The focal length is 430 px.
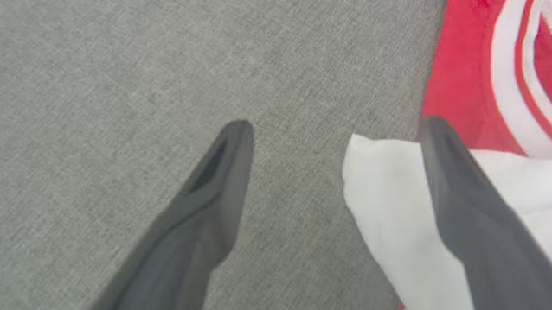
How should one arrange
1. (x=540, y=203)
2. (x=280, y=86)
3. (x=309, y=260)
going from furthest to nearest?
(x=280, y=86), (x=309, y=260), (x=540, y=203)

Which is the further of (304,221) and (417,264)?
(304,221)

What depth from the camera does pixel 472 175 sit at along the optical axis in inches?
3.12

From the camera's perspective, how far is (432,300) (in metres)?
0.140

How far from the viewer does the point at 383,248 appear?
15.2cm

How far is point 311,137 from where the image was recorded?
18.9cm

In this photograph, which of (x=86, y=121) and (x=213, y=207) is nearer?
(x=213, y=207)

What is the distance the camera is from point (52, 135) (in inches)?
8.60

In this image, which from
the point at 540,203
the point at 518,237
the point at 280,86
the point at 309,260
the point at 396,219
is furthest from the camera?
the point at 280,86

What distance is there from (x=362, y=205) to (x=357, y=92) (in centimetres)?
5.7

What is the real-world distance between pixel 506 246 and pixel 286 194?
12.3cm

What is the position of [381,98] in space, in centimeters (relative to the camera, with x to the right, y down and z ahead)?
(4.8, -2.6, 18.8)

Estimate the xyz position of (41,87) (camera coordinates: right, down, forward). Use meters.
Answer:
(-0.116, -0.035, 0.230)

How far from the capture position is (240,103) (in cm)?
20.1

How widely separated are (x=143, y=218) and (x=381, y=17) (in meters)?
0.142

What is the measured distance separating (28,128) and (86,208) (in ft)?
0.183

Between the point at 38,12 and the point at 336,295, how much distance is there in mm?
221

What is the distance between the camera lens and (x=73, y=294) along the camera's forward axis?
191mm

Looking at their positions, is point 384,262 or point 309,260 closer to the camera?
point 384,262

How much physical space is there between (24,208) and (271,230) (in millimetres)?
111

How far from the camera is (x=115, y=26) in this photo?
23.3 cm

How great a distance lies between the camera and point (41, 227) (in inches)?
8.01

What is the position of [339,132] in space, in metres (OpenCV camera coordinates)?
(0.028, -0.010, 0.187)
